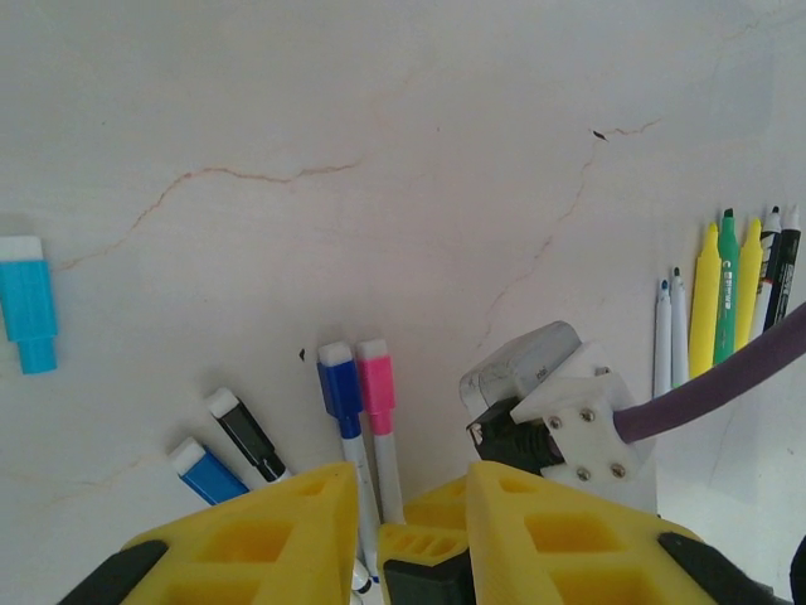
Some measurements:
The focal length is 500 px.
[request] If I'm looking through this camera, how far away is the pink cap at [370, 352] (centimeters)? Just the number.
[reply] 21.4
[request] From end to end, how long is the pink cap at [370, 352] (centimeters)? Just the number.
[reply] 4.2
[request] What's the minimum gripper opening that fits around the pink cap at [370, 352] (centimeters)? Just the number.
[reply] 1.4
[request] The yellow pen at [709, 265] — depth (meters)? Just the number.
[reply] 0.354
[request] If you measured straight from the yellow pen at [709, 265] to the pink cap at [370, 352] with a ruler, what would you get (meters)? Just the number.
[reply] 0.278
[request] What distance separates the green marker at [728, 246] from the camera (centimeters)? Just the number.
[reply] 36.4
